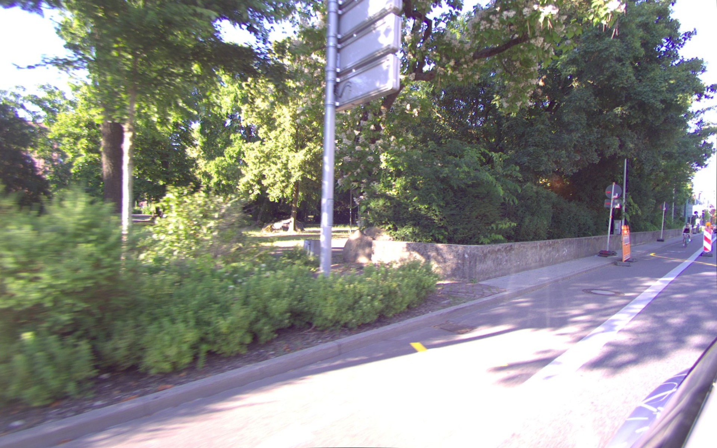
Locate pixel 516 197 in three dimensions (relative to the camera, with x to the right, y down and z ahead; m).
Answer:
(5.48, -0.72, 12.48)

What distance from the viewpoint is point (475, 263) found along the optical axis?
8.40 metres

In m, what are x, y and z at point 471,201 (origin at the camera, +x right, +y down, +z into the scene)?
(3.21, -0.48, 10.14)

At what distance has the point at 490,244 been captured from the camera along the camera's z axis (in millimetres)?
8728

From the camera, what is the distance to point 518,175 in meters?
15.2

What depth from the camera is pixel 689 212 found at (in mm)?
52897

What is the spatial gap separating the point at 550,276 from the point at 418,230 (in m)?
3.47

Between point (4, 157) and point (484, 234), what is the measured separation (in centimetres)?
3501

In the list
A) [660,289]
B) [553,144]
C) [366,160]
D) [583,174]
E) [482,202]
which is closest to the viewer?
[660,289]

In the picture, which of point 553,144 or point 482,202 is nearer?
point 482,202

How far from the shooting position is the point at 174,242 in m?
6.35

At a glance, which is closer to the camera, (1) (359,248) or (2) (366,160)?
(1) (359,248)

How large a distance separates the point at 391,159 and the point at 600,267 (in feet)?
24.3

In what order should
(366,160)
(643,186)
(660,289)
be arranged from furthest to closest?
(643,186), (366,160), (660,289)

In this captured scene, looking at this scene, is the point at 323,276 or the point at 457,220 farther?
the point at 457,220

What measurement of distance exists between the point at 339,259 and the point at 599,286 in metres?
6.82

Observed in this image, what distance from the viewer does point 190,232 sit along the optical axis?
18.9 ft

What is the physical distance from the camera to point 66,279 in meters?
2.83

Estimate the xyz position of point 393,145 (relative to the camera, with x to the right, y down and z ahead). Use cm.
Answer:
(134, -240, 1241)

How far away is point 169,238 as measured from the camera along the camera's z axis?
627 cm

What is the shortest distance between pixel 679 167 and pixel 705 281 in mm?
32304

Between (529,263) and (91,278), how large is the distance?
10.2 metres

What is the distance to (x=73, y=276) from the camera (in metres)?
2.81
